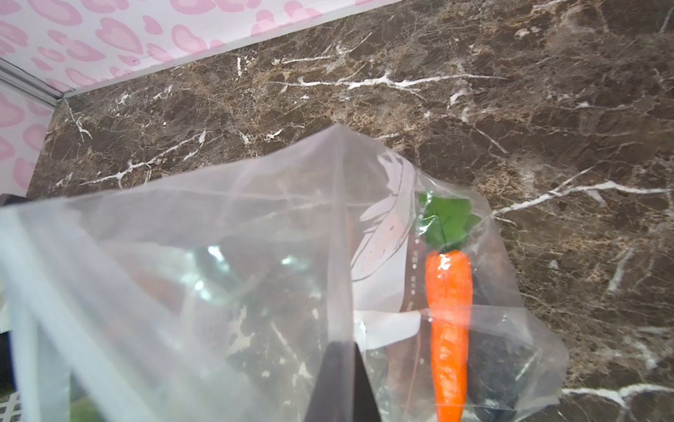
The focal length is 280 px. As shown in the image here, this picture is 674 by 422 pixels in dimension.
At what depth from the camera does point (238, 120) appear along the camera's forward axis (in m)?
0.446

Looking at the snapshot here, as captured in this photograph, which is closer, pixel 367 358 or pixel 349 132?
pixel 367 358

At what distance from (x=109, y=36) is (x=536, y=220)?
0.731 metres

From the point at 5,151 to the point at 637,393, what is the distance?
104.2 cm

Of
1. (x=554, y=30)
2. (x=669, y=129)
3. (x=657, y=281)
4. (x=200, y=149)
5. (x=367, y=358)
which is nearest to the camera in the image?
(x=367, y=358)

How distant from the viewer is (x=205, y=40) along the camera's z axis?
51.4 cm

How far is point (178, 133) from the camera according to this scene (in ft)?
1.579

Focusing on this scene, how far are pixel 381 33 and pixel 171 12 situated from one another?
14.17 inches

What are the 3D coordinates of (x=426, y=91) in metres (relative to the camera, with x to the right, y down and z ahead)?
(0.115, -0.144, 0.356)

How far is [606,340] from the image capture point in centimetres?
25.0

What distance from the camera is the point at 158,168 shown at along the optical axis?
1.562 feet

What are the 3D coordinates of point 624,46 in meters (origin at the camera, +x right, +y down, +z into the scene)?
(0.313, -0.168, 0.296)

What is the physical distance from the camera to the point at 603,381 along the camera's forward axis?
0.803ft

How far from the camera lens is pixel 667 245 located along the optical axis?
0.821 ft

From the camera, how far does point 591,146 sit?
0.286 m

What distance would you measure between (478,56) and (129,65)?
2.125 feet

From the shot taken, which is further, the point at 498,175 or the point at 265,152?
the point at 265,152
